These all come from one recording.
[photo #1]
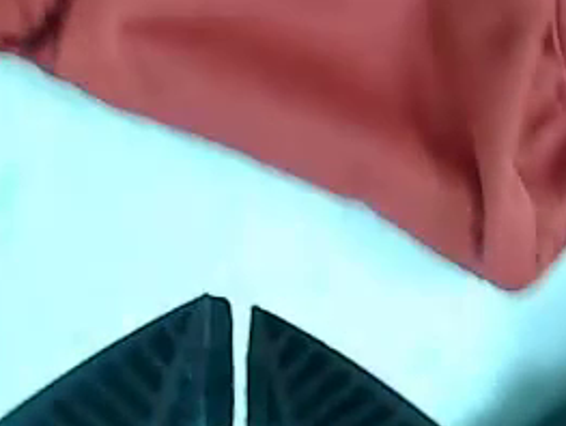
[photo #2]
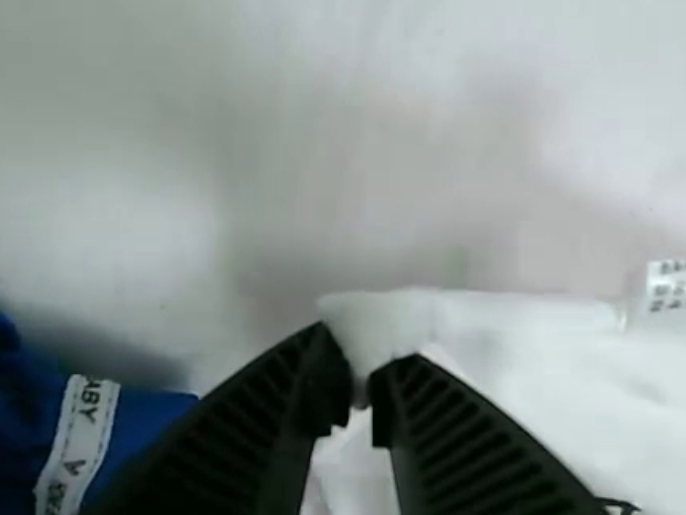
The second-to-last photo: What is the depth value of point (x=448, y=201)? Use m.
0.237
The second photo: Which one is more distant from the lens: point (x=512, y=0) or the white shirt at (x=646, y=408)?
white shirt at (x=646, y=408)
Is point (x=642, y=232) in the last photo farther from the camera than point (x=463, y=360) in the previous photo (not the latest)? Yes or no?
No.
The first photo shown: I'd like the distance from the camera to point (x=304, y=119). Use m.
0.230
